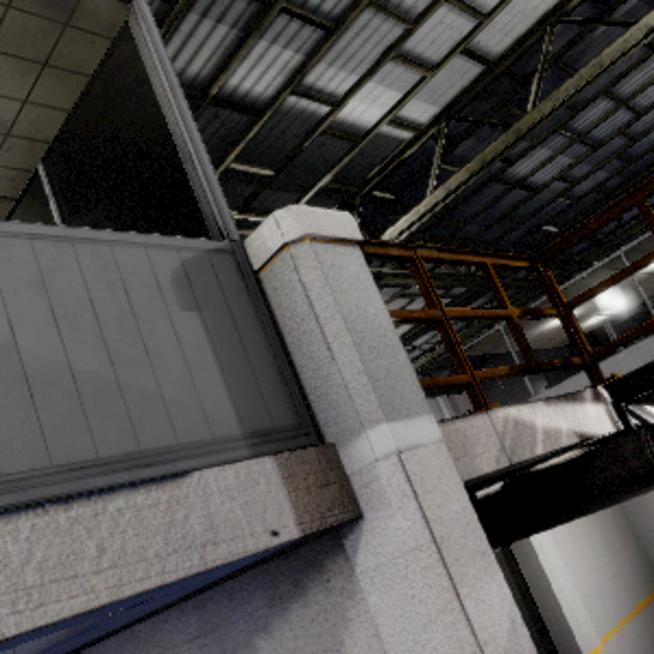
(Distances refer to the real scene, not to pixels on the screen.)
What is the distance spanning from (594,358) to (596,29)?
6.35 metres

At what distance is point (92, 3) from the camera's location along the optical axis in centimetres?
430

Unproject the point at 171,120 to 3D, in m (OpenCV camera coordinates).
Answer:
(-0.89, -1.17, 4.19)

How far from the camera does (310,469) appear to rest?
10.8ft

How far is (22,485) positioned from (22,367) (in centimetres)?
47

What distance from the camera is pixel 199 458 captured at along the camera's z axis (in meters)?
2.96

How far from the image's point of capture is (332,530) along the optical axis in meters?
3.47

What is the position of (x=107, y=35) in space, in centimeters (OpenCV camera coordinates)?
(-135, -178, 454)

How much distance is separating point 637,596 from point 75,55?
39.5ft

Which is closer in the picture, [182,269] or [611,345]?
[182,269]

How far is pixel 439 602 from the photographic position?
309cm

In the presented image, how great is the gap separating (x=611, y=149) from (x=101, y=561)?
1424 cm

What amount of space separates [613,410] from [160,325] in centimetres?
432

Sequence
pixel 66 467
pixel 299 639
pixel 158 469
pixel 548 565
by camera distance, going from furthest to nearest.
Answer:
pixel 548 565, pixel 299 639, pixel 158 469, pixel 66 467

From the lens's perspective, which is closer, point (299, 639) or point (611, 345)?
point (299, 639)

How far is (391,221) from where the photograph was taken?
13.4 m

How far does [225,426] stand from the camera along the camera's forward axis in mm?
3142

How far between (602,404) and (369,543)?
3.34 metres

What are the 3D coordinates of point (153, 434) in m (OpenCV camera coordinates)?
(-0.71, 0.46, 2.87)

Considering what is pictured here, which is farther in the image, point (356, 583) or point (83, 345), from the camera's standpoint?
point (356, 583)

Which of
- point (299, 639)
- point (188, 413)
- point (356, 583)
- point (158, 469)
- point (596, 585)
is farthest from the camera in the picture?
point (596, 585)

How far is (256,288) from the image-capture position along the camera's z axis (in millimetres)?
3749

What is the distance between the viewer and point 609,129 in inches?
528
